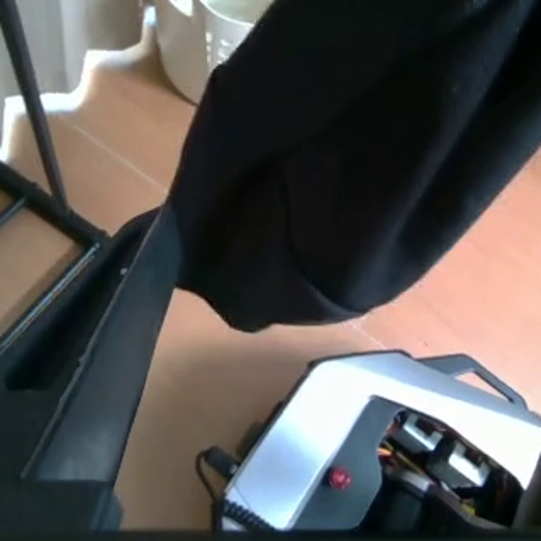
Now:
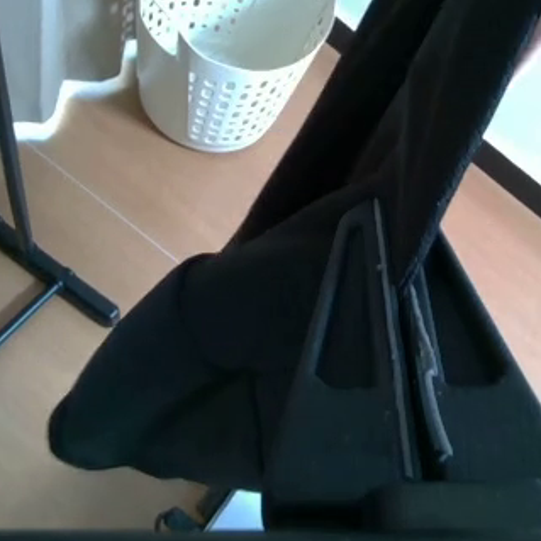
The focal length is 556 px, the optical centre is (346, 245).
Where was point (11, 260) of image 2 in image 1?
[50, 226]
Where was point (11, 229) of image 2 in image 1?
[48, 196]
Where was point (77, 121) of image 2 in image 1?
[103, 90]
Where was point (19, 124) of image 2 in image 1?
[47, 95]
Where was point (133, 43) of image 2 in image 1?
[151, 9]
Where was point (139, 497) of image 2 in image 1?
[184, 443]
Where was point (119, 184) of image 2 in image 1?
[147, 149]
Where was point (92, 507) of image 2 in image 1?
[140, 452]
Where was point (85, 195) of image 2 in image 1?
[116, 162]
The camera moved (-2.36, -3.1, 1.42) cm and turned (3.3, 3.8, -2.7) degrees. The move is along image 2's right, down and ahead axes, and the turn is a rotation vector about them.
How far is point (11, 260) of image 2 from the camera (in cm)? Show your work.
In image 1: (50, 226)
Lens distortion: small
Corrected for the turn = (50, 226) rotated by (-3.3, -3.8, 2.7) degrees = (2, 243)
Parallax in y = 243 - 260 = -17 px
Pixels from centre = 243 - 245 = -2 px
Depth = (focal length · move down - pixels from centre · move ahead) / parallax = (556 · (-3.1) - (-2) · 1.42) / (-17) = (-1723.6 - (-2.84)) / (-17) = -1720.76 / (-17) = 101.2 cm
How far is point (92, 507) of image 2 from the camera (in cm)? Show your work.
In image 1: (140, 452)
Lens distortion: small
Corrected for the turn = (140, 452) rotated by (-3.3, -3.8, 2.7) degrees = (81, 484)
Parallax in y = 484 - 507 = -23 px
Pixels from centre = 484 - 245 = 239 px
Depth = (focal length · move down - pixels from centre · move ahead) / parallax = (556 · (-3.1) - 239 · 1.42) / (-23) = (-1723.6 - 339.38) / (-23) = -2062.98 / (-23) = 89.7 cm
